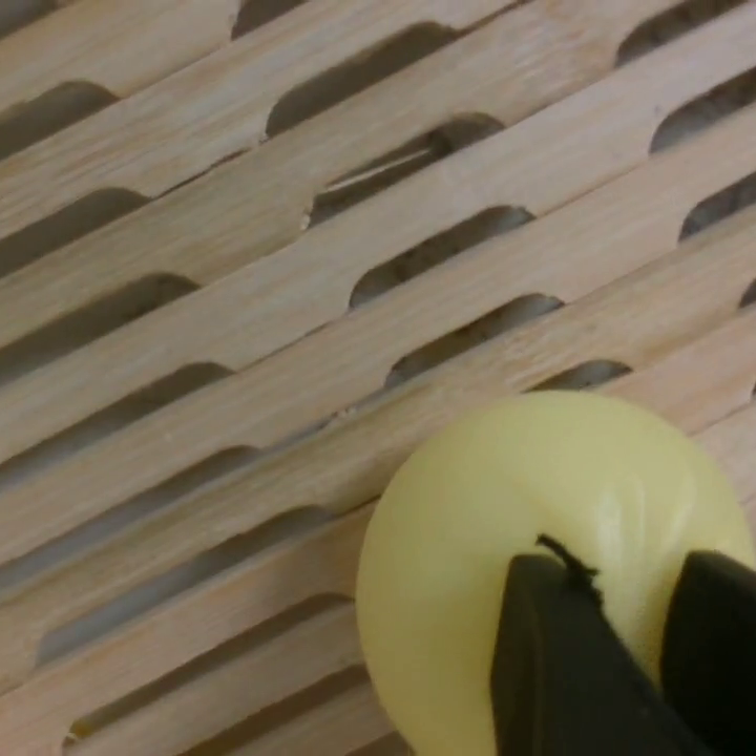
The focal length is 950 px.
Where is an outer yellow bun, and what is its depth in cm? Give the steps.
Position in the image: (563, 465)
Edge pixels: (362, 642), (716, 468)
Span in the image = √((716 − 362)² + (642 − 468)²) = 394 px
True span ≈ 5.1 cm
Depth = focal length × true span ÷ span in the image = 950 × 5.1 ÷ 394 = 12.3 cm
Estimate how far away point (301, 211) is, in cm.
14.2
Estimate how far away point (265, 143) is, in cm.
14.0
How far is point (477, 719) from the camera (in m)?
0.120
